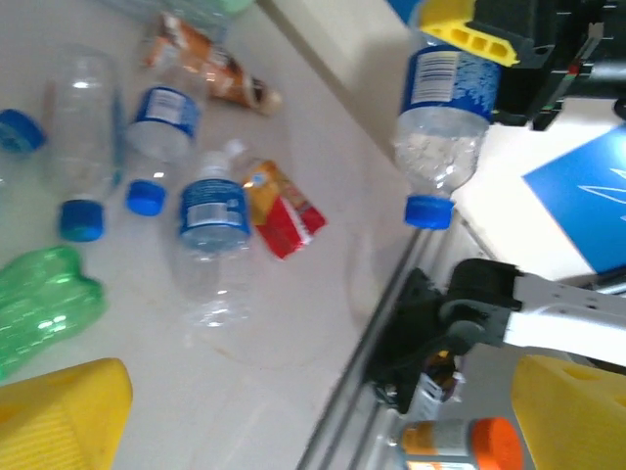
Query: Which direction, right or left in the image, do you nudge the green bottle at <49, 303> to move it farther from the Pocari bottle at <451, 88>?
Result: left
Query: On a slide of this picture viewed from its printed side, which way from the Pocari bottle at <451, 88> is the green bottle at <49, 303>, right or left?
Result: left
